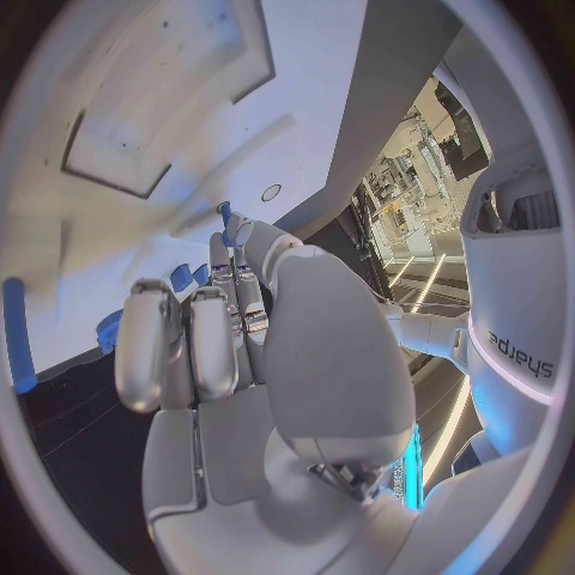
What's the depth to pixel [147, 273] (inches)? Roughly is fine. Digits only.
5

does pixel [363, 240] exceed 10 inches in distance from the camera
yes

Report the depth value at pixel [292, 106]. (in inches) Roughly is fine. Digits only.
3

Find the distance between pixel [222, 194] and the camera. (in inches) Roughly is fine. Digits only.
4

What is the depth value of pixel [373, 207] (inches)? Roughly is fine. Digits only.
103

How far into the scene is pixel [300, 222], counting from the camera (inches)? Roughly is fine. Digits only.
14

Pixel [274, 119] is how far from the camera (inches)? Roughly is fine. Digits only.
3

